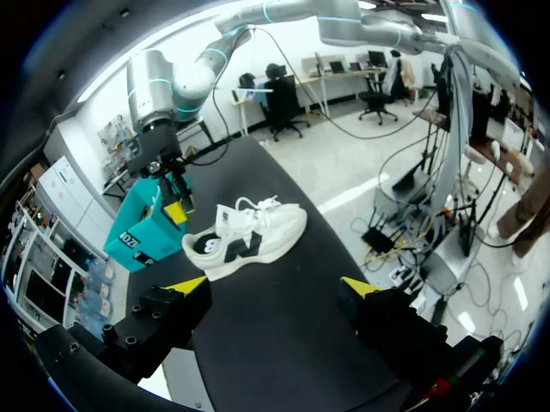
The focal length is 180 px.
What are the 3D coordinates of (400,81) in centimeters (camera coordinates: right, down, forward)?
(227.4, -233.6, 205.6)

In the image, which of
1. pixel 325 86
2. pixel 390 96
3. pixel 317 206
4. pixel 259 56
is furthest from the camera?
pixel 325 86

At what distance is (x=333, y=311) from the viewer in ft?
0.930

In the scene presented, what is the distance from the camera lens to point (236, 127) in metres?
3.032

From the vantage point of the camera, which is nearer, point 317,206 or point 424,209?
point 424,209

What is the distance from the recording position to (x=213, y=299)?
364 mm

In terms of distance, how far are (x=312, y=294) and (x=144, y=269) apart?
1.838 feet

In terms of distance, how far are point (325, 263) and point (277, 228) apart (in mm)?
125

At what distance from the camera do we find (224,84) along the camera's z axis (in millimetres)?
2462

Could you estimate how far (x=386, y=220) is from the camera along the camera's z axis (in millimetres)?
1001

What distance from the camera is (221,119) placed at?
2.845 m

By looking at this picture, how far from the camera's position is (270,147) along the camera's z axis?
252.9cm

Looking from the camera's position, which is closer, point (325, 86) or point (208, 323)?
point (208, 323)

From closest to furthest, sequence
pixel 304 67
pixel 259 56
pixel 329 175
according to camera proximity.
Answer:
pixel 329 175 < pixel 259 56 < pixel 304 67

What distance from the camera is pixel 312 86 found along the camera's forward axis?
287.2 centimetres

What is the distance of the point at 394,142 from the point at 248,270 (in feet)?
7.751

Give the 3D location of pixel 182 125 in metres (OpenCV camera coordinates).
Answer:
(-1.440, -1.317, 2.330)

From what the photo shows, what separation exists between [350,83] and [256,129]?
242.7cm

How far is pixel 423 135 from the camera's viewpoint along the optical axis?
1796mm

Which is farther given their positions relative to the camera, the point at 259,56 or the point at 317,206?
the point at 259,56

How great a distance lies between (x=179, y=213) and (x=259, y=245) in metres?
0.176

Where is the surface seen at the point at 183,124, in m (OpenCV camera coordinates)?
(-1.423, -1.341, 2.319)

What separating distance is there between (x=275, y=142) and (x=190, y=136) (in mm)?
1588
